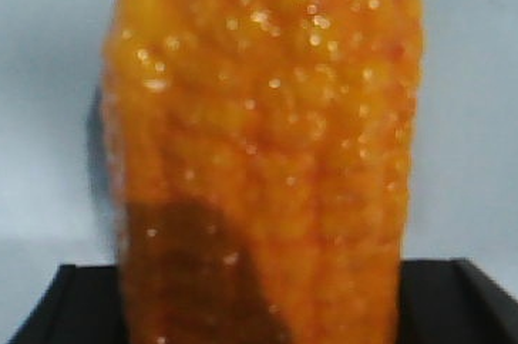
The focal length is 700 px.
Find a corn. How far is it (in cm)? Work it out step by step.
Location: (262, 51)
Endpoints: (114, 179), (406, 179)
Size in the image = 406 - 114 = 292 px
Actual size: about 3.7 cm
Distance from the camera = focal length * actual size / size in the image = 700 * 3.7 / 292 = 8.9 cm
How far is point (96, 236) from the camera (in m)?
0.14
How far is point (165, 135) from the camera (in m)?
0.08
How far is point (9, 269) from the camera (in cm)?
14.5
